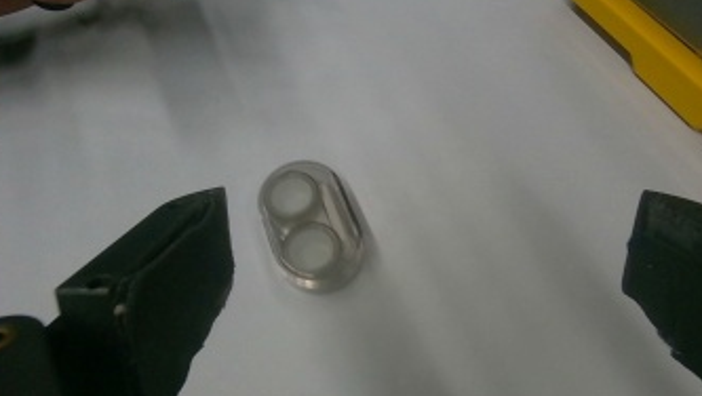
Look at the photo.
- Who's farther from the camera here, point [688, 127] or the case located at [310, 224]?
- That would be point [688, 127].
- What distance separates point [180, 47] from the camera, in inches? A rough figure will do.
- I'd say 12 in.
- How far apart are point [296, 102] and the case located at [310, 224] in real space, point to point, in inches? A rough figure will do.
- roughly 4 in
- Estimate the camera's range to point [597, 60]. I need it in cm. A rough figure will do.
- I'd estimate 27 cm.
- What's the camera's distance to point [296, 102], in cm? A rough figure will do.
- I'd say 27 cm.
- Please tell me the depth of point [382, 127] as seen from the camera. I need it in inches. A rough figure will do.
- Somewhere near 10 in.
